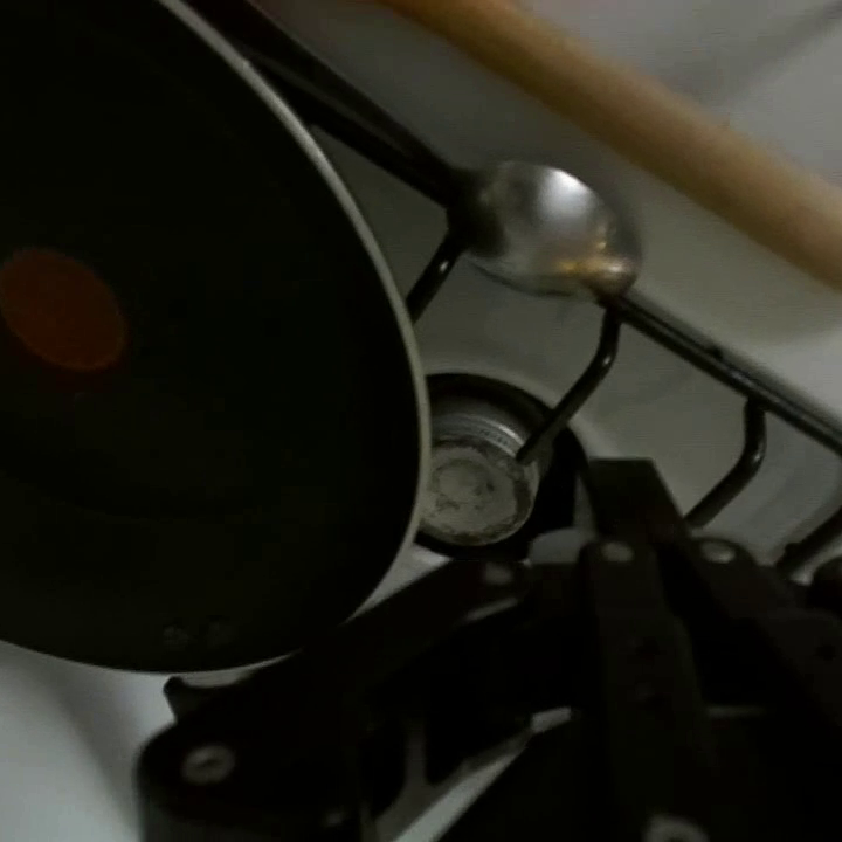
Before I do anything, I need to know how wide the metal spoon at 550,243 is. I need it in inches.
1.5 inches
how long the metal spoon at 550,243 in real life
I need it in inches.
2.0 inches
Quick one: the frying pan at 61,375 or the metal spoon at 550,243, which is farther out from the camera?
the frying pan
